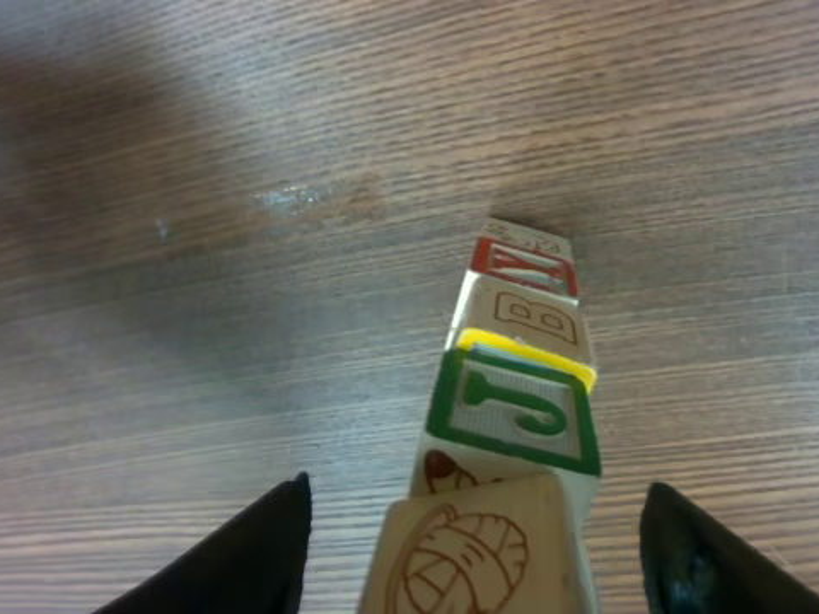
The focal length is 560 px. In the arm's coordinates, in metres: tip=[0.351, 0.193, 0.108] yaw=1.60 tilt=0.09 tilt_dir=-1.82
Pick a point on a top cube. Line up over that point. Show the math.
Top cube: pixel (482, 522)
Spot straight below the gripper: (505, 274)
Offset right in the picture ≈ 0.003 m
Offset up in the picture ≈ 0.018 m (measured in the arm's xy plane; from this camera angle, the point appears below the landing spot)
Picture right, in the arm's axes = (cos(yaw), sin(yaw)) = (cos(1.60), sin(1.60)) = (-0.029, 1.000)
Picture up, in the arm's axes = (-sin(yaw), cos(yaw)) = (-1.000, -0.029)
Move = offset right × picture right + offset up × picture up = 0.003 × (-0.029, 1.000) + 0.018 × (-1.000, -0.029) = (-0.018, 0.002) m
Goal = tip + move = (0.351, 0.193) + (-0.018, 0.002) = (0.333, 0.195) m
Distance to move = √((-0.018)² + 0.002²) = 0.018 m
Lined up already (within 0.02 m)? 0.018 < 0.02, so yes
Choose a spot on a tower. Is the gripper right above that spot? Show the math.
Tower: pixel (522, 316)
Spot straight below the gripper: (505, 274)
Offset right in the picture ≈ 0.007 m
Offset up in the picture ≈ 0.020 m (measured in the arm's xy plane; from this camera angle, the point appears below the landing spot)
Picture right, in the arm's axes = (cos(yaw), sin(yaw)) = (cos(1.60), sin(1.60)) = (-0.029, 1.000)
Picture up, in the arm's axes = (-sin(yaw), cos(yaw)) = (-1.000, -0.029)
Move = offset right × picture right + offset up × picture up = 0.007 × (-0.029, 1.000) + 0.020 × (-1.000, -0.029) = (-0.020, 0.006) m
Goal = tip + move = (0.351, 0.193) + (-0.020, 0.006) = (0.331, 0.199) m
Distance to move = √((-0.020)² + 0.006²) = 0.021 m
Lined up (within 0.02 m)? 0.021 ≥ 0.02, so no
